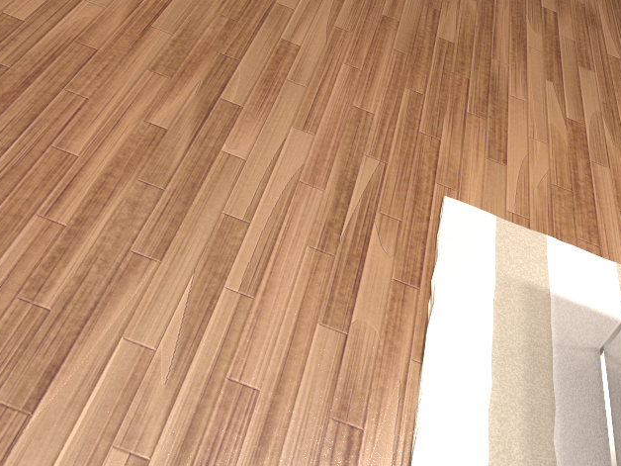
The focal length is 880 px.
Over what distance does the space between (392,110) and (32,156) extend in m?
1.38

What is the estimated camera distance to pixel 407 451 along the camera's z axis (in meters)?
2.03

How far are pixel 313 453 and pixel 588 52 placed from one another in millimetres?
3021

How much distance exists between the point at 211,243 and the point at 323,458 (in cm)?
69

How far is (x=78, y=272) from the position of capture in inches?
83.2

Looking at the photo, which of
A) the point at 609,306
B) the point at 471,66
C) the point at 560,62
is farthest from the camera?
the point at 560,62

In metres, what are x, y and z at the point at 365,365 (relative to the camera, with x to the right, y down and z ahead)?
(0.14, 0.33, 2.19)

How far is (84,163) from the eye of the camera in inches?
95.7

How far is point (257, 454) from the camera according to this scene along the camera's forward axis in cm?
188

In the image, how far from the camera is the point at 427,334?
92.3 inches

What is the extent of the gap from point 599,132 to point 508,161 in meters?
0.66

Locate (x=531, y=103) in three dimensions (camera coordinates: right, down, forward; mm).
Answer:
(910, -534, 3650)

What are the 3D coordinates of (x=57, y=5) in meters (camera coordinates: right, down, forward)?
(-0.88, -0.79, 3.03)

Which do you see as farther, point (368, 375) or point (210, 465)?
point (368, 375)

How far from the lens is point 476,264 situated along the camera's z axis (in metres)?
2.65

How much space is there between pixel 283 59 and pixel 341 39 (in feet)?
1.28

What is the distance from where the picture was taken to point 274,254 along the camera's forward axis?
240 cm

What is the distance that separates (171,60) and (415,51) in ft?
3.76

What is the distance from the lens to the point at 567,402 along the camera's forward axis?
232 cm

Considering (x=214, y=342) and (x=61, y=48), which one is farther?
(x=61, y=48)

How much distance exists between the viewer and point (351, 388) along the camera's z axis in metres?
2.12

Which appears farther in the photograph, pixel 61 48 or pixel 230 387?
pixel 61 48

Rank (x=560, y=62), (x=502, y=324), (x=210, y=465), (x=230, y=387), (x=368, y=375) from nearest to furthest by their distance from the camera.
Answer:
1. (x=210, y=465)
2. (x=230, y=387)
3. (x=368, y=375)
4. (x=502, y=324)
5. (x=560, y=62)
